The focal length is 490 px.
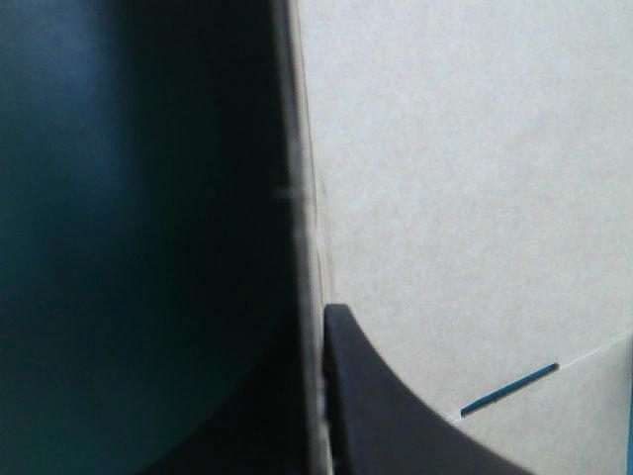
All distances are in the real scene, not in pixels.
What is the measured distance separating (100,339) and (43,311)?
0.057 feet

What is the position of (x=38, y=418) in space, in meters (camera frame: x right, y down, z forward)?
(-0.076, 0.057, 0.137)

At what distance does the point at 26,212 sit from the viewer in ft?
0.410

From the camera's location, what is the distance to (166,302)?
0.145 meters

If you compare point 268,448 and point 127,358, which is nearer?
point 268,448

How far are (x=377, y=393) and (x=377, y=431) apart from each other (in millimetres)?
11

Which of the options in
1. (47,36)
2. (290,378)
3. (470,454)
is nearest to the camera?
(470,454)

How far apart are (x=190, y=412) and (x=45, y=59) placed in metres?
0.110

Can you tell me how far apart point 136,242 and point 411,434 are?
0.098 m

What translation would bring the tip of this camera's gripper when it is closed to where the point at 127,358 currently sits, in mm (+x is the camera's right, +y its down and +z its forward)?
(-56, 11, 24)

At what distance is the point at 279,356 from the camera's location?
0.091m

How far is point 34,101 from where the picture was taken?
120 mm

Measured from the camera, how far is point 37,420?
0.450 feet

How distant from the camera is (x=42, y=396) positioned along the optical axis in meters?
0.136

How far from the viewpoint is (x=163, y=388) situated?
0.151 metres

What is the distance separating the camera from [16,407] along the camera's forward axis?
13.4cm

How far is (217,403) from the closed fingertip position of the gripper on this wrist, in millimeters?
59

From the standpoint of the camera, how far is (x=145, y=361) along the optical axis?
0.481ft

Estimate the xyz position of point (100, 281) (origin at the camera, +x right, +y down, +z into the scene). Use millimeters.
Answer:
(-59, 19, 136)

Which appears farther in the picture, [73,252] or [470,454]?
[73,252]

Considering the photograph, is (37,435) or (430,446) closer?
(430,446)

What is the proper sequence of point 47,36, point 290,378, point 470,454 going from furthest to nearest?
point 47,36, point 290,378, point 470,454

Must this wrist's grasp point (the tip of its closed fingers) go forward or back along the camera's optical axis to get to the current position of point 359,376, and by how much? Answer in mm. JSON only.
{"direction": "back", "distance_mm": 37}

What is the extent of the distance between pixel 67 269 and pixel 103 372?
0.033 metres

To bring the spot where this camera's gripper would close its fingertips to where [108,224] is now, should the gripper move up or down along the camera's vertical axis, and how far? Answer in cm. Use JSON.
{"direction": "up", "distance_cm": 2.8}

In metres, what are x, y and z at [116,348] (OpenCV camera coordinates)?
(-0.057, 0.039, 0.142)

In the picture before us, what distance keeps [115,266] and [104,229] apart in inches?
0.44
